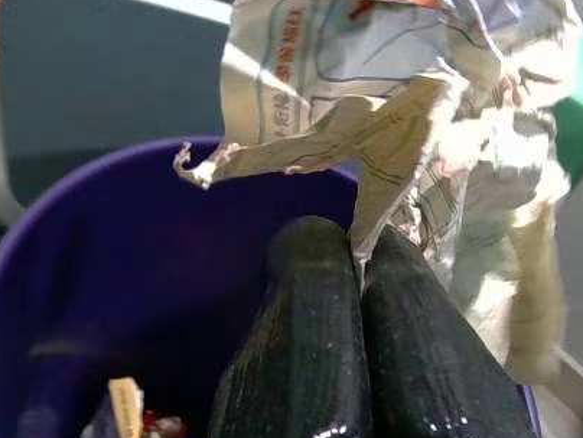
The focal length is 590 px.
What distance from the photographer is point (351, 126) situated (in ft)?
0.367

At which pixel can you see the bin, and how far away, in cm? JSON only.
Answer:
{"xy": [107, 286], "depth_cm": 39.8}

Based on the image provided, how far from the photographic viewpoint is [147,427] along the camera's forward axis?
500 millimetres

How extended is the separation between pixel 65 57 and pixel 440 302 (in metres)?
0.356

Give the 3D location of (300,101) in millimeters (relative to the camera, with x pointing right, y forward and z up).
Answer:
(2, 119, 24)

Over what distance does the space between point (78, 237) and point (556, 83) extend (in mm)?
283

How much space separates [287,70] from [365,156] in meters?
0.024

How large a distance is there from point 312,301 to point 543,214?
9.9cm

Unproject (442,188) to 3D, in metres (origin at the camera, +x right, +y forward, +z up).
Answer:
(0.030, 0.116, 0.006)

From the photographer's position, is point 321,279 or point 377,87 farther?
point 377,87

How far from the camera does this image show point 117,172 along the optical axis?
340mm

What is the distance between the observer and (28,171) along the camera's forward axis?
423 millimetres

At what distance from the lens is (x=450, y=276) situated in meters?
0.135

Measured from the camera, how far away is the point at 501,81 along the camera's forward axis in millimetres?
128

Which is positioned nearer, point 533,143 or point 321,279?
point 321,279

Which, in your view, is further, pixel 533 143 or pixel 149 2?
pixel 149 2

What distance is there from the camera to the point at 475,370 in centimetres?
6.2

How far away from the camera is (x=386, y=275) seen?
0.078m
